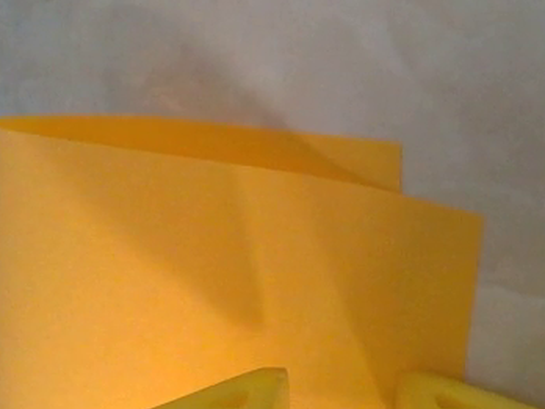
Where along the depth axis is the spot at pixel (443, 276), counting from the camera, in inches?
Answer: 3.3 inches
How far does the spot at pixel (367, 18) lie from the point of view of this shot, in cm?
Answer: 8.8 centimetres
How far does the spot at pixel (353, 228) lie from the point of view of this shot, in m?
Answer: 0.090 metres
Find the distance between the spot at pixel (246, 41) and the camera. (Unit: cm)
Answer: 10.7 centimetres
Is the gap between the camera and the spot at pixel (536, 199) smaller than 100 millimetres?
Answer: yes
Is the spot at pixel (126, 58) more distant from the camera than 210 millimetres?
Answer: no
